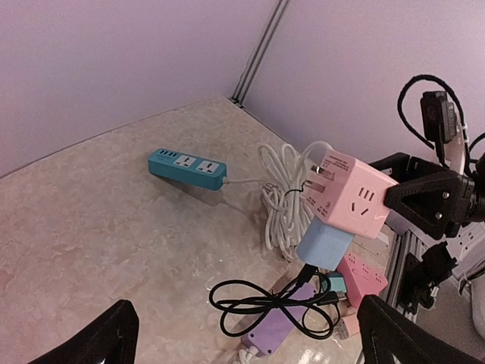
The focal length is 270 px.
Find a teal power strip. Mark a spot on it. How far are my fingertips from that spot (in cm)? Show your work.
Where the fingertips would meet: at (246, 315), depth ~ 9.4 cm
Teal power strip: at (183, 167), depth ~ 49.0 cm
Ahead = object depth - fingertip depth = 49.0 - 9.4 = 39.6 cm
Right of the fingertips ~ -11.3 cm
Down from the fingertips ~ -7.9 cm
Straight-line distance = sqrt(ahead**2 + right**2 + down**2) = sqrt(39.6**2 + (-11.3)**2 + (-7.9)**2) = 41.9 cm
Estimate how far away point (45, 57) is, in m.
0.318
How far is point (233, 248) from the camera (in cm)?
47.8
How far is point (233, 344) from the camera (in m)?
0.354
